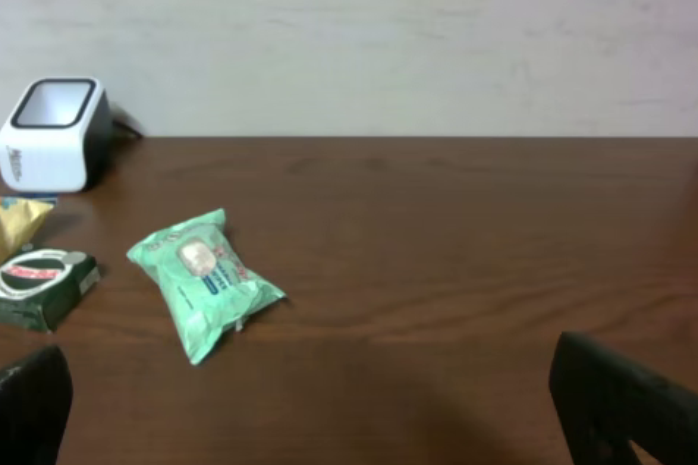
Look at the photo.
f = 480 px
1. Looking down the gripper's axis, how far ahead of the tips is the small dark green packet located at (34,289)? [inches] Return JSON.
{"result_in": 7.8}
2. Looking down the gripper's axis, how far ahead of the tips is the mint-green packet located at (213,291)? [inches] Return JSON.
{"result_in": 7.5}
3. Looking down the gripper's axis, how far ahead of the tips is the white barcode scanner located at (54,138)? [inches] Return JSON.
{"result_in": 14.7}
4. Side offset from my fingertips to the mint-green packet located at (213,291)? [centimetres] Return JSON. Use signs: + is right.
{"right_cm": -5.8}
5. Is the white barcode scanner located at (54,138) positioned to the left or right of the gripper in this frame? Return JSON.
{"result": "left"}
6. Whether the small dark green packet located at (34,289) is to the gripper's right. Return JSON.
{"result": false}
